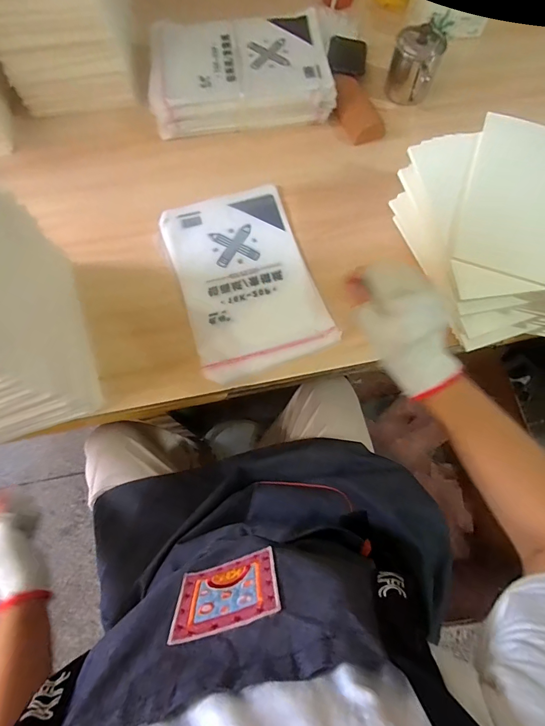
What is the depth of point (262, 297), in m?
0.63
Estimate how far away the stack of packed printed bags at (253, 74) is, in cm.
72.6
